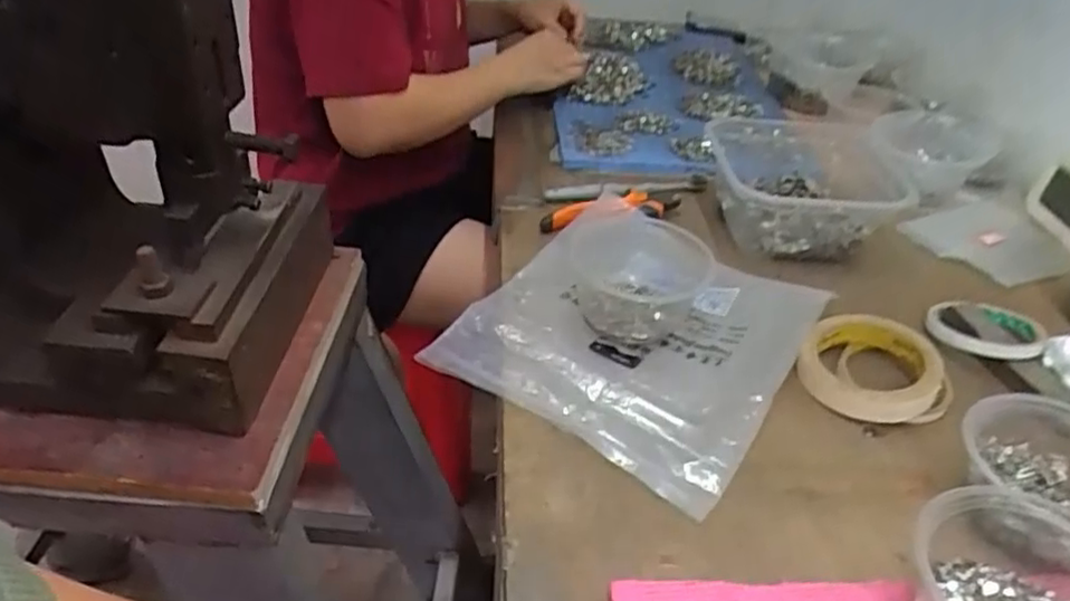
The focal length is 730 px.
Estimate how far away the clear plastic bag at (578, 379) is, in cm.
58.7
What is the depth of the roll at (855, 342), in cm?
55.7
